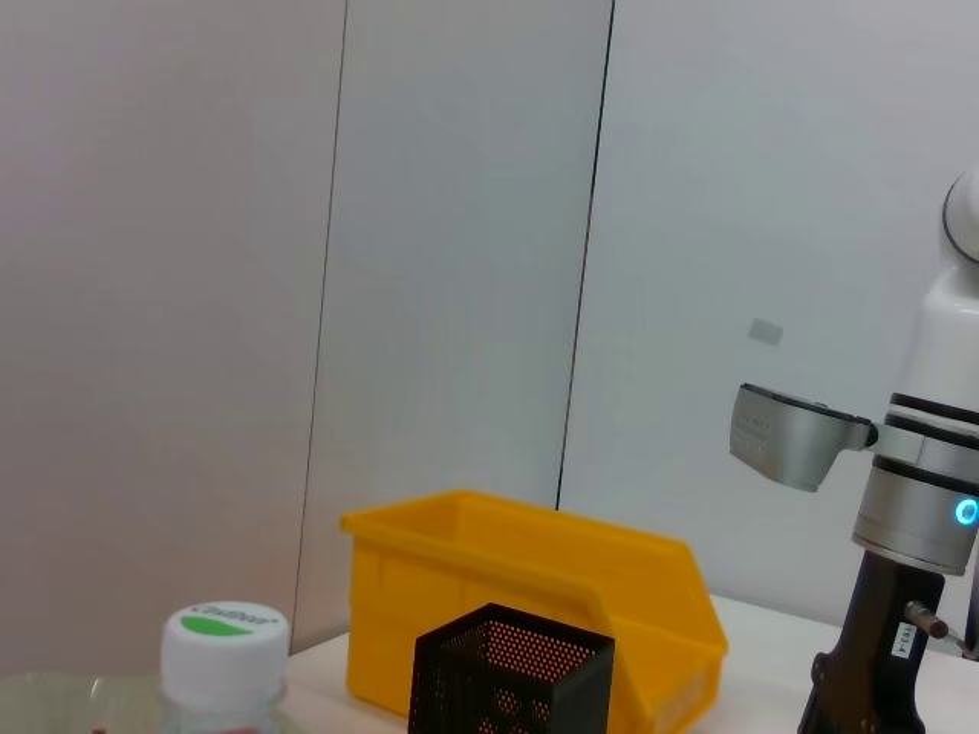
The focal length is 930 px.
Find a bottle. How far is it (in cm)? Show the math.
Location: (225, 649)
Edges: (162, 668), (285, 668)
Apparent size = 285 − 162 = 123 px
Actual size ≈ 3.0 cm
Distance from the camera = focal length × actual size / apparent size = 930 × 3.0 / 123 = 22.7 cm
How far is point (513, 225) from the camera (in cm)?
86.0
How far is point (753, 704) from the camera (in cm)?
65.9
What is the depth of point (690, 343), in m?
0.93
